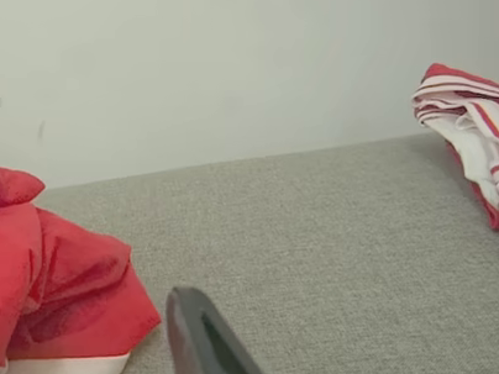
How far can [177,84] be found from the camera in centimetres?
59.2

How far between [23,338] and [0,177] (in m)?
0.07

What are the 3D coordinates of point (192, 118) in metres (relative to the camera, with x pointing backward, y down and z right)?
(-0.606, -0.066, -0.055)

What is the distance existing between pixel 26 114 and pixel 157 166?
0.456 feet

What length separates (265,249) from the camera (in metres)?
0.32

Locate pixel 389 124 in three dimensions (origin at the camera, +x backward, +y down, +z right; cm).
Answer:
(-63.7, -5.5, 12.3)

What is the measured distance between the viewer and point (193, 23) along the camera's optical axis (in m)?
0.58

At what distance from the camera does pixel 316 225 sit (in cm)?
34.4

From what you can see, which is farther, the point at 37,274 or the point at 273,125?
the point at 273,125

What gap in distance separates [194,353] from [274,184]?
315 mm

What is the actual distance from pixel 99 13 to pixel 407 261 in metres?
0.37

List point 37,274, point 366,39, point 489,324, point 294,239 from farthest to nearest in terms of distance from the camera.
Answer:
point 366,39 → point 294,239 → point 489,324 → point 37,274

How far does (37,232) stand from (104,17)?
1.259 ft

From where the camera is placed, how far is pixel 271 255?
316mm

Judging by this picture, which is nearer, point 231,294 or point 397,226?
point 231,294

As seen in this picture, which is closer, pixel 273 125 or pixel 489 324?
pixel 489 324

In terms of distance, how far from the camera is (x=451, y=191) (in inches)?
14.84

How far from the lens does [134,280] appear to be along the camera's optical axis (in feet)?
0.86

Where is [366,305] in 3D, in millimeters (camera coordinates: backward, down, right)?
(-277, 51, 49)

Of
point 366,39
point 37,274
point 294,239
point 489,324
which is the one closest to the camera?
point 37,274

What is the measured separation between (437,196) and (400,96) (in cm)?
27.4

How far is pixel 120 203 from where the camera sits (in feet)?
1.30

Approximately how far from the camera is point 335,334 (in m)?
0.26
